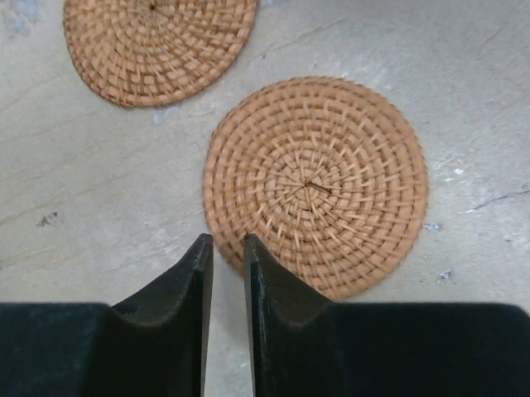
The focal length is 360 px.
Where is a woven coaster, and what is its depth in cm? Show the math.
Location: (315, 175)
Endpoints: (209, 151), (424, 215)
Size in the image = √((424 − 209)² + (215 − 151)²) = 224 px
Physical size ≈ 9.8 cm
Distance from the camera = focal length × physical size / size in the image = 360 × 9.8 / 224 = 15.8 cm
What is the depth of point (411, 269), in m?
0.151
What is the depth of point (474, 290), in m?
0.146
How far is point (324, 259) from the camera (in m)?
0.155
